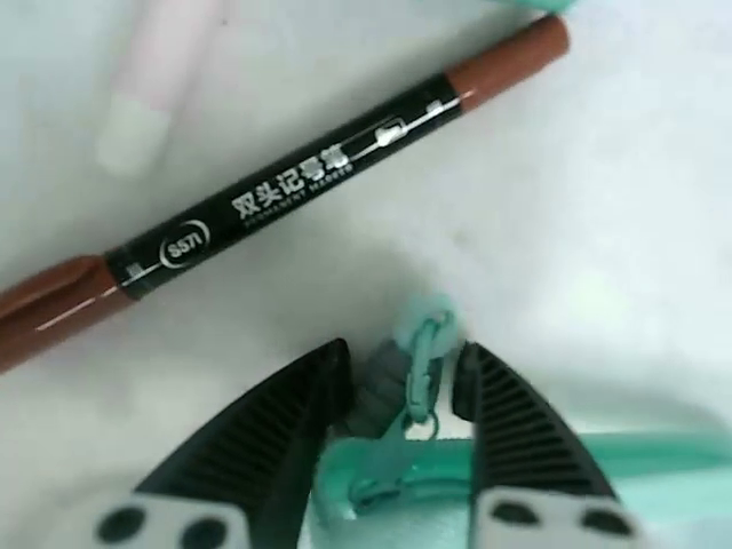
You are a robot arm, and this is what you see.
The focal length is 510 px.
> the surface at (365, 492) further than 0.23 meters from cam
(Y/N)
N
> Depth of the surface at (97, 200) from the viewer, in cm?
The depth is 12.9 centimeters.
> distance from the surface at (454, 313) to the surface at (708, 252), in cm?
roughly 7.5 centimeters
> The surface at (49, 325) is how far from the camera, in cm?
That's 12.5 centimeters.
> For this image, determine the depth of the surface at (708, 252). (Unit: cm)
It's 14.9 centimeters away.
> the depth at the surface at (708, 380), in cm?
About 16.4 centimeters from the camera.
